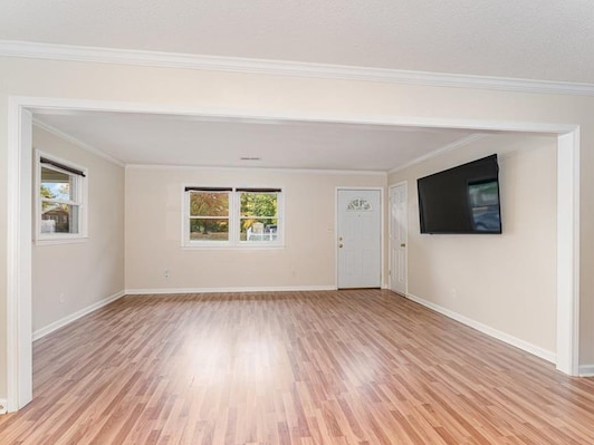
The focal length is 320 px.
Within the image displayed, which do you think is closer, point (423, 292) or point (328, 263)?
point (423, 292)

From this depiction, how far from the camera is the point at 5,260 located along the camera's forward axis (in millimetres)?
2142

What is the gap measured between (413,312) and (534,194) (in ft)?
7.55

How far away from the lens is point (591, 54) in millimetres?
2311

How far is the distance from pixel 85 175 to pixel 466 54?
15.8ft

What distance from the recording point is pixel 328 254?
654cm

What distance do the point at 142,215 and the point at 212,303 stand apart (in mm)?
2245

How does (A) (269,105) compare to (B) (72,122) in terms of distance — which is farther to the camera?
(B) (72,122)

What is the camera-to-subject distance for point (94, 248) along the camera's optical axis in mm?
4796

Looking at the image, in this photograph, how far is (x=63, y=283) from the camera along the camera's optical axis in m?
4.02

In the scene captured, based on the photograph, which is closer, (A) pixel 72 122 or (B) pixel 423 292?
(A) pixel 72 122

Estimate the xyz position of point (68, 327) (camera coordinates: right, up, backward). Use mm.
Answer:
(-2881, -1324, -3939)

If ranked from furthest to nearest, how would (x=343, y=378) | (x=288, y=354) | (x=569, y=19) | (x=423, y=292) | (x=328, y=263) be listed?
(x=328, y=263) → (x=423, y=292) → (x=288, y=354) → (x=343, y=378) → (x=569, y=19)

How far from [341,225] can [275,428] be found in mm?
4898

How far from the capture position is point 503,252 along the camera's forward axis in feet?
12.2

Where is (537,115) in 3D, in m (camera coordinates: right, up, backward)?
(2.06, 0.92, -2.79)

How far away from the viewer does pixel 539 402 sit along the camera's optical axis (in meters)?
2.34

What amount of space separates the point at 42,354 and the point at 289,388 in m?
2.55

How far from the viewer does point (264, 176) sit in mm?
6334

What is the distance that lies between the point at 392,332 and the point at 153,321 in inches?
123

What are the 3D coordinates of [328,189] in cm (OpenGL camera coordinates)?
(64, 68, -656)

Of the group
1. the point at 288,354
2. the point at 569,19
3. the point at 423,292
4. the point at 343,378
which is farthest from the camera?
the point at 423,292

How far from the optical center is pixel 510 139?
3589 millimetres
